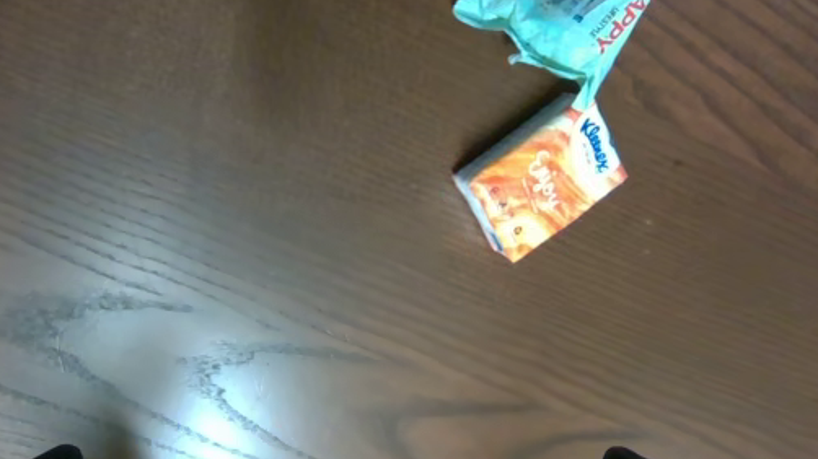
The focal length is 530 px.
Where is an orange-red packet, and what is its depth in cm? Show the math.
Location: (532, 184)
Opposite edges: (479, 222), (607, 130)
Apparent size = √((607 − 479)² + (222 − 130)²) = 158 px
True size ≈ 7.5 cm
Distance from the camera = focal length × true size ÷ apparent size = 530 × 7.5 ÷ 158 = 25.2 cm
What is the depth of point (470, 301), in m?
0.304
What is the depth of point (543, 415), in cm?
33.6
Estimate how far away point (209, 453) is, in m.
0.307
